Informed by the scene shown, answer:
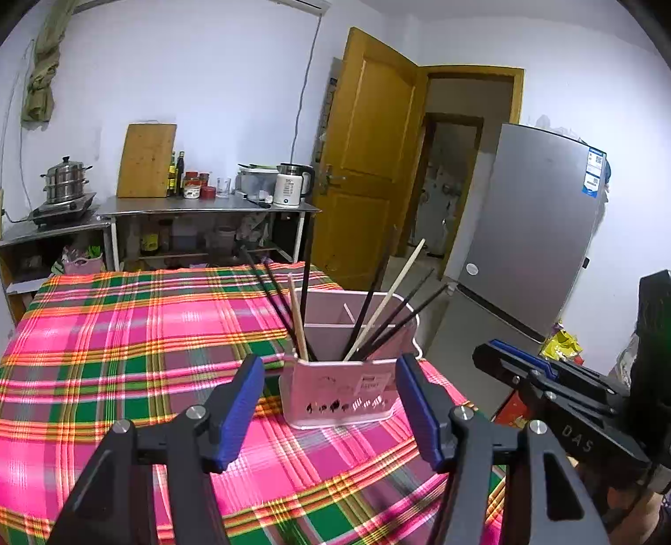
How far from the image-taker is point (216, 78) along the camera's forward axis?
1215mm

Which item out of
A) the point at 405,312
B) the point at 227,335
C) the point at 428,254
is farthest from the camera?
the point at 428,254

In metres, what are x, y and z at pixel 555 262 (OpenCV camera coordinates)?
(0.824, -0.051, 0.774)

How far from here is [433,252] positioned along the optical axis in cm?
393.0

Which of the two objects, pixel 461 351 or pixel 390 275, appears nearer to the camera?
pixel 461 351

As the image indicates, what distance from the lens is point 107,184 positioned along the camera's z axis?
3.580ft

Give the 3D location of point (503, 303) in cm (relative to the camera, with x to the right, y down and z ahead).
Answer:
(69.4, 11.9, 96.3)

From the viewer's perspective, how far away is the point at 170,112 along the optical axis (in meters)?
1.155

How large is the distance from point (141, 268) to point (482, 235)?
1788 mm

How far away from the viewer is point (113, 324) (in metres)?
0.345

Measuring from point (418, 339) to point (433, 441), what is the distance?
185.0 centimetres

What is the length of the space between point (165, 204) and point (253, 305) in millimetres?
987

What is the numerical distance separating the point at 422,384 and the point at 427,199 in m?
3.885

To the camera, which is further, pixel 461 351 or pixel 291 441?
pixel 461 351

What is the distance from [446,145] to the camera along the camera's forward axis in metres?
3.125

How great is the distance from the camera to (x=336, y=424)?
299mm

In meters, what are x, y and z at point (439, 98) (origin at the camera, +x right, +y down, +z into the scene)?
(1.296, -2.177, 2.699)

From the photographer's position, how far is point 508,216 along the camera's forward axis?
923 millimetres

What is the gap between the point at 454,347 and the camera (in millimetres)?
1162

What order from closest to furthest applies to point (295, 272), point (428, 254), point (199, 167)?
point (295, 272) < point (199, 167) < point (428, 254)

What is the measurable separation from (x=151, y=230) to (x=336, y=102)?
4.227ft

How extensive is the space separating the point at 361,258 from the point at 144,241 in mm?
1497

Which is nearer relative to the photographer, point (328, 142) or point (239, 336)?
point (239, 336)
